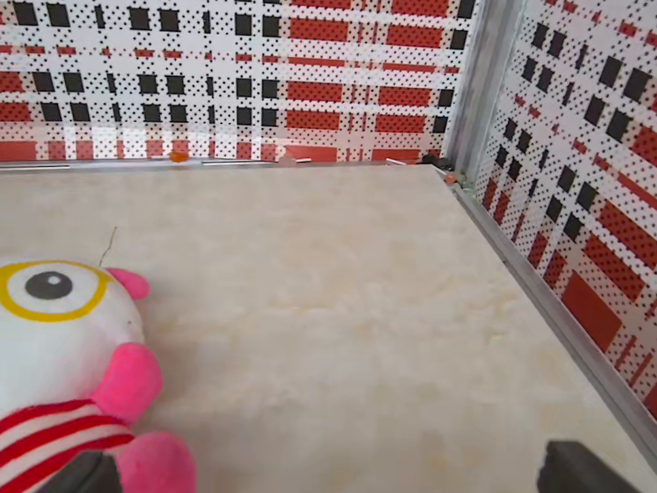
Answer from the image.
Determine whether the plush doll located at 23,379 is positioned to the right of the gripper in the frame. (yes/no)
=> No
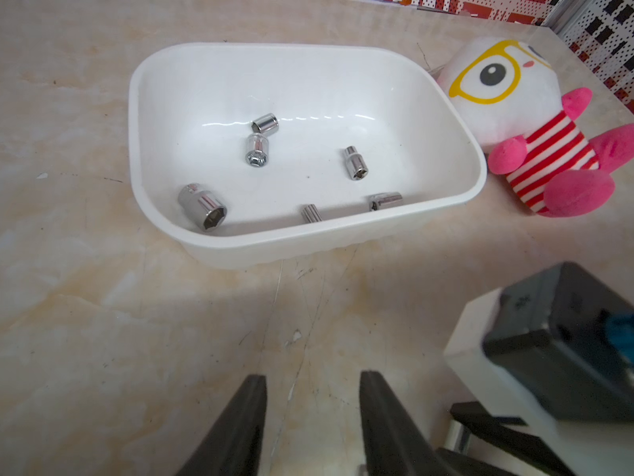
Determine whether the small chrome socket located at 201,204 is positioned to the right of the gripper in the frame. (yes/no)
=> No
